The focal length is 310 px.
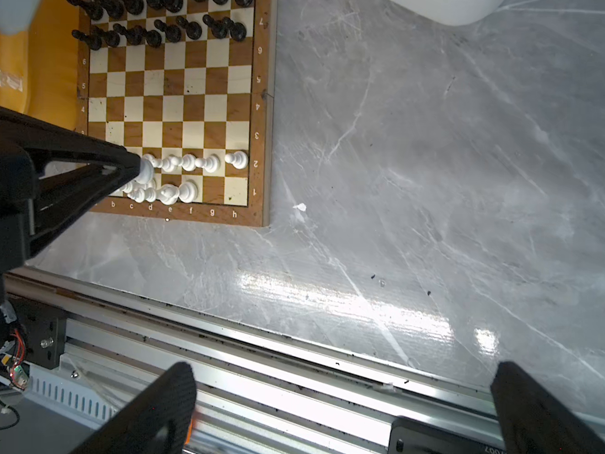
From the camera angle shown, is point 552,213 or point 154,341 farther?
point 154,341

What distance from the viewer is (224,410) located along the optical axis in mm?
364

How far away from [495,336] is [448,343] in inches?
1.53

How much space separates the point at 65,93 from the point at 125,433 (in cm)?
41.1

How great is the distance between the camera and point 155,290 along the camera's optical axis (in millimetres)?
382

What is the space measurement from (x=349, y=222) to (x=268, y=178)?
0.293 ft

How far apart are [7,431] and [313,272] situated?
0.435 m

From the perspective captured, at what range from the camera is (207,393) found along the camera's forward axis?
0.371 meters

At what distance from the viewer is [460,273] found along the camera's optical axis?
255 mm

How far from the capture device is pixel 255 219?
0.308m

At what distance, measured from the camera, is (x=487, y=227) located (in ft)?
0.797

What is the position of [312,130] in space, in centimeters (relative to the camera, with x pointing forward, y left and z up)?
(29.4, -1.1, 8.8)

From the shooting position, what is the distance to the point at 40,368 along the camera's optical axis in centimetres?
46.4

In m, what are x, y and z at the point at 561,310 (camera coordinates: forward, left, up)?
(0.228, -0.210, -0.063)

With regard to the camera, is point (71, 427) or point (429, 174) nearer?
point (429, 174)

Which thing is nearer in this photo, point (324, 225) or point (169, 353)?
point (324, 225)

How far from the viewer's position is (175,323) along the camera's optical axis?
38.4 centimetres

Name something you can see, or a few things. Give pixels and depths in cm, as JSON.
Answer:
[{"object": "grey marbled table", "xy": [484, 150], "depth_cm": 23.8}]
